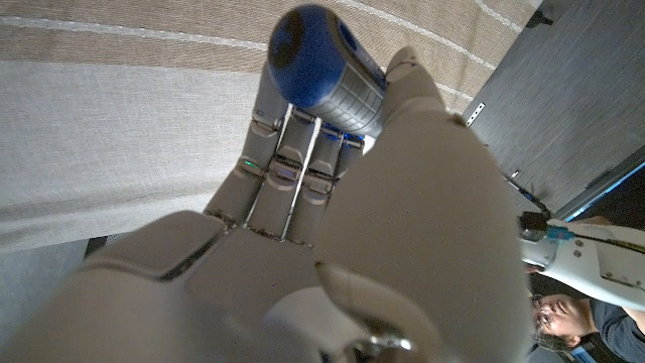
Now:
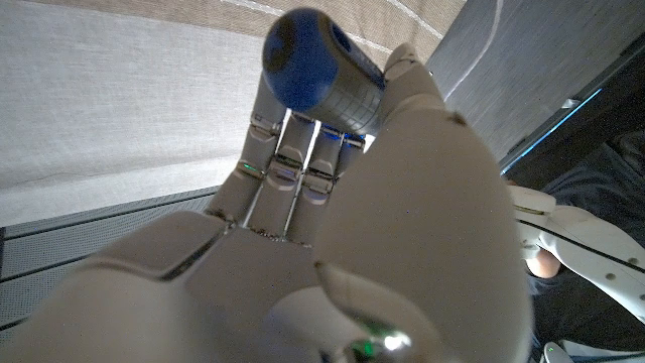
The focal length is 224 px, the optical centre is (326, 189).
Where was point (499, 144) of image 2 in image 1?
[573, 178]
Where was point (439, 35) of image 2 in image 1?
[492, 67]
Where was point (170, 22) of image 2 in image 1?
[250, 73]
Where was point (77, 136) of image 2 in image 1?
[172, 163]
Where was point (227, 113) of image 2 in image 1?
hidden
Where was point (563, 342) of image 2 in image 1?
out of view
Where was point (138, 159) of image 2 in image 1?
[212, 183]
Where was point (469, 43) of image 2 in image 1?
[526, 72]
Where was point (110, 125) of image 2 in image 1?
[196, 154]
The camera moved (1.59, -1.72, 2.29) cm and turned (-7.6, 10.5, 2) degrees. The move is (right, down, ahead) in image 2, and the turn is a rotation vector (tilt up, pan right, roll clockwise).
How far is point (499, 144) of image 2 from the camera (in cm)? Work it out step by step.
Match in image 1: (573, 178)
Lens distortion: small
Corrected for the turn = (573, 178) rotated by (7.6, -10.5, -2) degrees = (499, 145)
Shift in y = 145 − 144 = 1 px, too small to triangulate
Depth by eye ≈ 160.1 cm
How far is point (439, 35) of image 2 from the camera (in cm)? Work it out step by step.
Match in image 1: (492, 67)
Lens distortion: small, but non-square pixels can throw off triangulation
Depth by eye ≈ 81.5 cm
